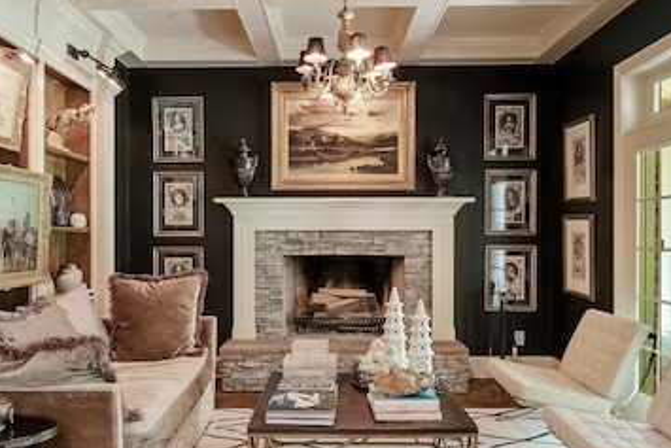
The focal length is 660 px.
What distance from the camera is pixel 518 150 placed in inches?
245

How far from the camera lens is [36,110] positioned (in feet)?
14.3

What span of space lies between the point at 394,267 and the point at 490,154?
55.6 inches

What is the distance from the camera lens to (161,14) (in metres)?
5.24

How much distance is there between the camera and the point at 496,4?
461 cm

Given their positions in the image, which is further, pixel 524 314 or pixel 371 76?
pixel 524 314

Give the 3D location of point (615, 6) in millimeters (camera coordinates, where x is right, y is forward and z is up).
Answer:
(1965, 4689, 1525)

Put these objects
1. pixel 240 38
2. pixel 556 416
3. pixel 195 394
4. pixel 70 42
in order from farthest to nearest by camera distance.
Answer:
1. pixel 240 38
2. pixel 70 42
3. pixel 195 394
4. pixel 556 416

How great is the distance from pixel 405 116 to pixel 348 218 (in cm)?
110

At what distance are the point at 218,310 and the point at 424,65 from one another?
9.95 ft

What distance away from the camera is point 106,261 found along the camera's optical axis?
18.3ft

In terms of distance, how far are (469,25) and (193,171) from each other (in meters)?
2.82

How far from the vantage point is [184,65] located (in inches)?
245

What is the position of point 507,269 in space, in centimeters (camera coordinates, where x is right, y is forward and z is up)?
(162, 624, -43)

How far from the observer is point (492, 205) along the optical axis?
624 cm

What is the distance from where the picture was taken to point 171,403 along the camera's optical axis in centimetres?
328

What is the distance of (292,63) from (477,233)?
237 centimetres

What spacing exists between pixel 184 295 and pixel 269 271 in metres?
1.76

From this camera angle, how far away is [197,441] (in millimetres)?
4182

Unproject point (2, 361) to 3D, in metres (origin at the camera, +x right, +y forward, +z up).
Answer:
(-1.34, 2.64, -0.56)

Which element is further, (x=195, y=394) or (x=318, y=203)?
(x=318, y=203)

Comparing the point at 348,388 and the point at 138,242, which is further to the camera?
the point at 138,242

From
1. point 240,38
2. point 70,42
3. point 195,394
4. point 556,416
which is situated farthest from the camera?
point 240,38
